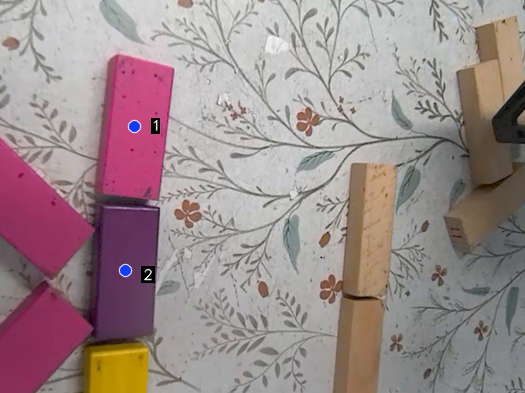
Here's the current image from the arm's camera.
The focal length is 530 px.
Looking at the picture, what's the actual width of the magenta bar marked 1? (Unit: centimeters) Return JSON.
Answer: {"answer_cm": 3.0}
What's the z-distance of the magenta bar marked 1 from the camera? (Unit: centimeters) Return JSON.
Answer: {"answer_cm": 24.6}
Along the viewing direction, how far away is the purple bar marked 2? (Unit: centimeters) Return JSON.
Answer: {"answer_cm": 25.0}
